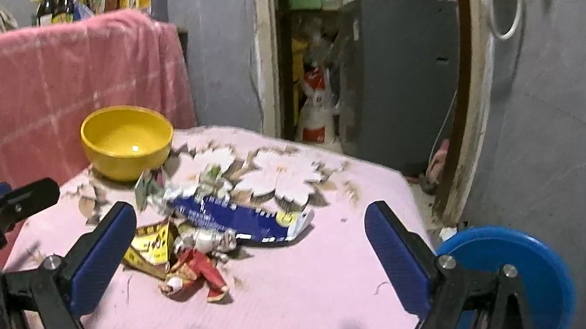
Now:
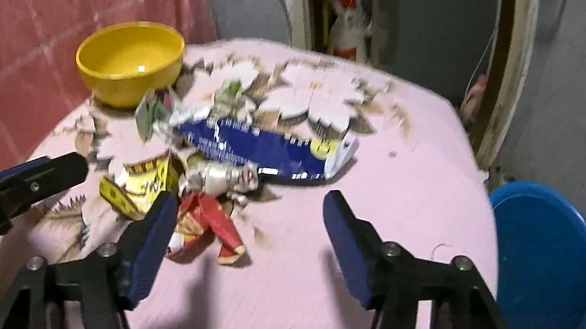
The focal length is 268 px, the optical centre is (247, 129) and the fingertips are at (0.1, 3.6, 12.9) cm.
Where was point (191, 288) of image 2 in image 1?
[188, 319]
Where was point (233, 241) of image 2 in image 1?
[219, 282]
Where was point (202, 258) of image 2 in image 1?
[195, 297]
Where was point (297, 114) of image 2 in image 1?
[266, 192]
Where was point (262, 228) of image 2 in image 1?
[240, 277]
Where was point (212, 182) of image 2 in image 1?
[201, 243]
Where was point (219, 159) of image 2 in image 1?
[205, 227]
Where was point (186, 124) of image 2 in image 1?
[177, 199]
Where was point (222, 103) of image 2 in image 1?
[205, 184]
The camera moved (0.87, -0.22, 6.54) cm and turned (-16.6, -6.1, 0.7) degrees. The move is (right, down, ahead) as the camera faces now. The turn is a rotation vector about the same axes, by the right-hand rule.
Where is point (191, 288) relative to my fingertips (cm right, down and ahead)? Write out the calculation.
Match in image 1: (188, 319)
Lens distortion: too large to triangulate
Depth by eye ≈ 13.7 cm
Right of the camera ≈ -3.3 cm
Down from the camera ≈ 9.6 cm
From the fingertips = (right, down, depth) − fingertips = (-3.3, 9.6, 13.7) − (0.1, 3.6, 12.9) = (-3.4, 6.0, 0.8) cm
Would the fingertips close on that exact spot? no
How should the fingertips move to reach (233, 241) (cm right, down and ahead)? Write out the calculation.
Match in image 1: (219, 282)
Lens distortion: too large to triangulate
Depth by eye ≈ 14.4 cm
Right of the camera ≈ -0.8 cm
Down from the camera ≈ 6.4 cm
From the fingertips = (right, down, depth) − fingertips = (-0.8, 6.4, 14.4) − (0.1, 3.6, 12.9) = (-0.9, 2.8, 1.5) cm
Would the fingertips close on that exact spot? no
